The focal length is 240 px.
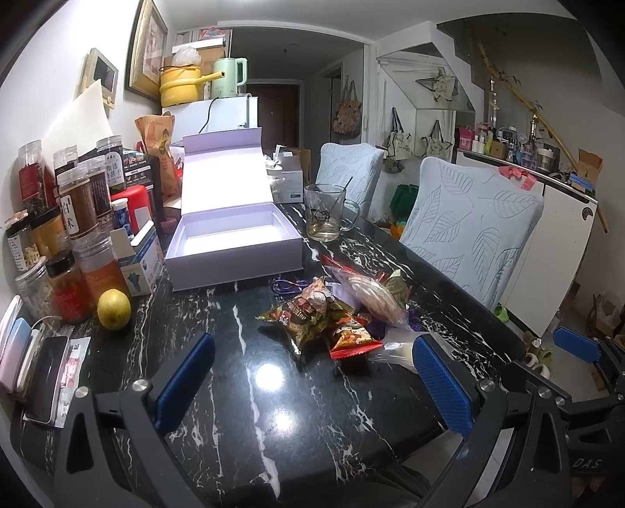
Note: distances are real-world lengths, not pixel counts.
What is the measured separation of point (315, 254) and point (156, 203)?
40.9 centimetres

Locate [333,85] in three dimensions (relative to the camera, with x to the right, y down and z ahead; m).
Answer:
(0.311, -2.452, 2.617)

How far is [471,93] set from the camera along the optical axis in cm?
122.3

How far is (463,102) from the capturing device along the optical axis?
1.92m

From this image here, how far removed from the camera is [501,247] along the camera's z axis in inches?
18.46

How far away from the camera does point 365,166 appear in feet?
2.73

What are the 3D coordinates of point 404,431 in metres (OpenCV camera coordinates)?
(0.083, 0.149, 0.164)

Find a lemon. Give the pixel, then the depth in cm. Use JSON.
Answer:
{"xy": [113, 309], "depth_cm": 23.0}

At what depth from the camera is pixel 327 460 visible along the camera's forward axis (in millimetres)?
146

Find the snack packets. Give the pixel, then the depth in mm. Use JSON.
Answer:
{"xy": [332, 312], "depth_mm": 249}

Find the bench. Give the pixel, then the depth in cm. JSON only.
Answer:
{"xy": [242, 395], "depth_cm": 19.9}

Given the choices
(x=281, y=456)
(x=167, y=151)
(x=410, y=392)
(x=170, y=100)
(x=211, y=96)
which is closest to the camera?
(x=281, y=456)

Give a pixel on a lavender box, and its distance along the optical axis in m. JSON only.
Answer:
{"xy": [234, 250], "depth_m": 0.345}

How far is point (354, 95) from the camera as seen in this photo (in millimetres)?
1991

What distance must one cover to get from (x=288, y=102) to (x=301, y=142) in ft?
2.55

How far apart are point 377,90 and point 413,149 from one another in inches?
28.80

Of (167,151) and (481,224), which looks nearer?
(167,151)

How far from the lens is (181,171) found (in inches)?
24.26

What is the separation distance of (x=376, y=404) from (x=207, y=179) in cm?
57.9

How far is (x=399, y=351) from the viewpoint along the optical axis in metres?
0.21

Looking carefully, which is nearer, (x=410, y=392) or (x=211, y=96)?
(x=410, y=392)
